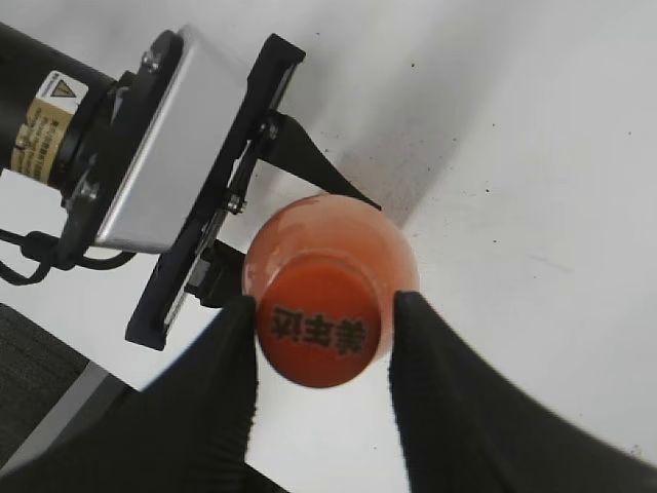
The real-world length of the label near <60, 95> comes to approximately 45 mm.
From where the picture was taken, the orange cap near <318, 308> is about 115 mm away.
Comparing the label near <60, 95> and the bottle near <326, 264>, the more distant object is the label.
